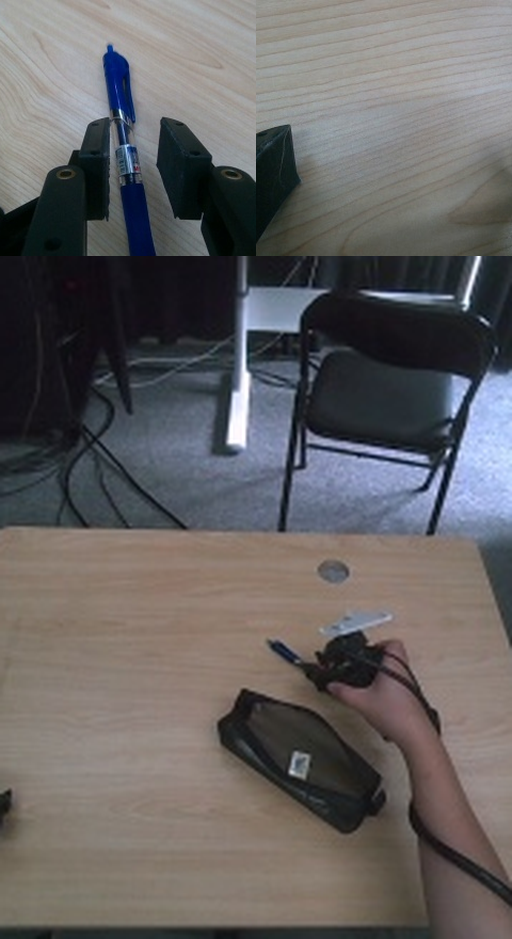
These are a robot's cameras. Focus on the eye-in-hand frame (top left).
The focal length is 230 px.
Please report the distance between the lens and the spot at (96, 48). Give it in inches.
6.4 inches
i need the depth for the spot at (99, 197)
Give it in inches.
3.0 inches
What distance separates the blue click pen seen at (120, 96) from the camera in inches?
5.3 inches
Estimate how far from the lens the spot at (48, 142) is. Give it in inches.
5.1 inches
Compared with the spot at (19, 179), is the spot at (202, 27) farther from the camera? Return a boolean.
true
i need the depth for the spot at (175, 244)
Give it in inches.
4.4 inches
